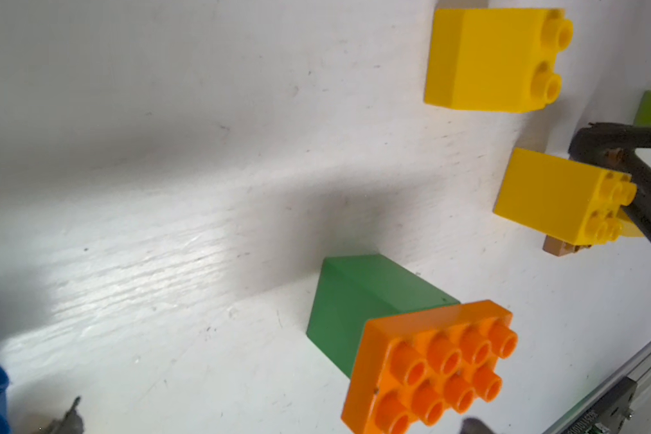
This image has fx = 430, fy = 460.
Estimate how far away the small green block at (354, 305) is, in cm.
15.8
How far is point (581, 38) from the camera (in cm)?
20.9
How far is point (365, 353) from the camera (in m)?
0.12
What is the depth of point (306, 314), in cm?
16.5
